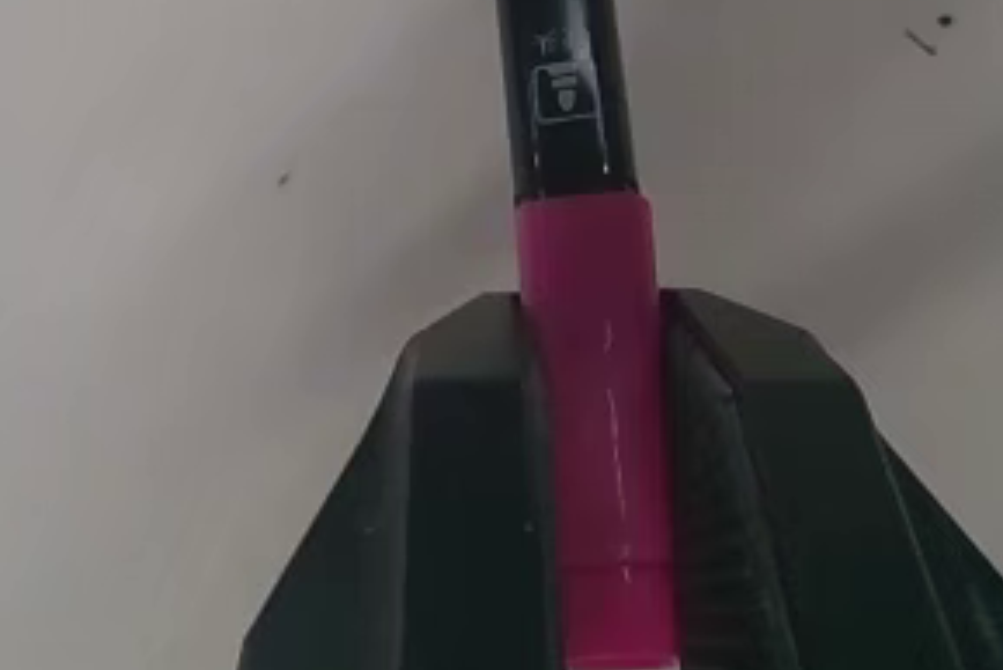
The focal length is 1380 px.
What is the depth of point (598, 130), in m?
0.10
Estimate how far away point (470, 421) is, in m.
0.08
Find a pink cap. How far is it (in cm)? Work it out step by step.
Location: (584, 248)
Opposite edges: (581, 199), (624, 666)
Apparent span = √((624 - 581)² + (666 - 199)²) = 469 px
Actual span ≈ 3.2 cm
Depth = focal length · actual span / apparent span = 1380 · 3.2 / 469 = 9.4 cm
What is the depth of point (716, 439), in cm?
7.9
